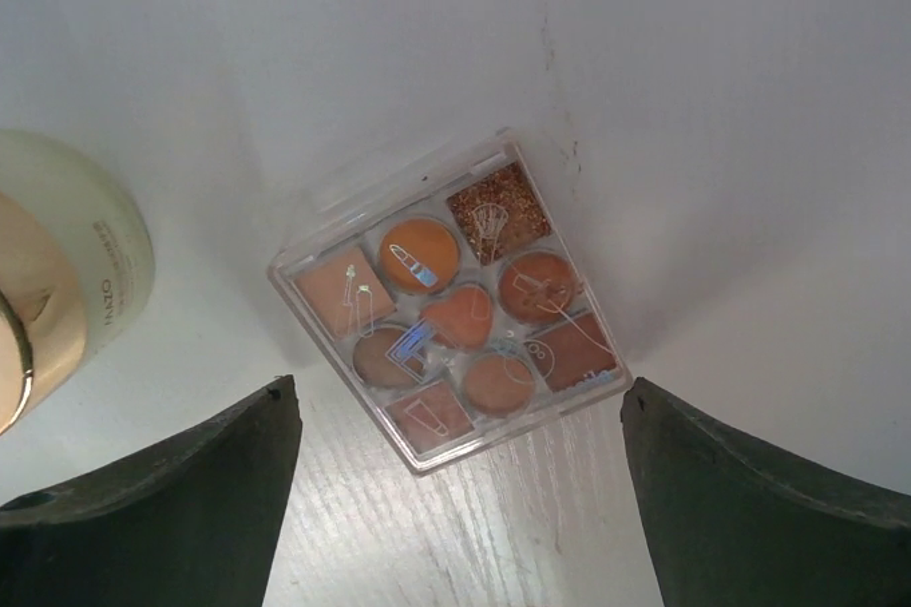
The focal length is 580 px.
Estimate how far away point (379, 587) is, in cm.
19.5
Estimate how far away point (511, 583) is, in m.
0.20
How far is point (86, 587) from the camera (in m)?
0.06
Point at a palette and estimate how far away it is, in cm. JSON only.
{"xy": [436, 293], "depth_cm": 14.2}
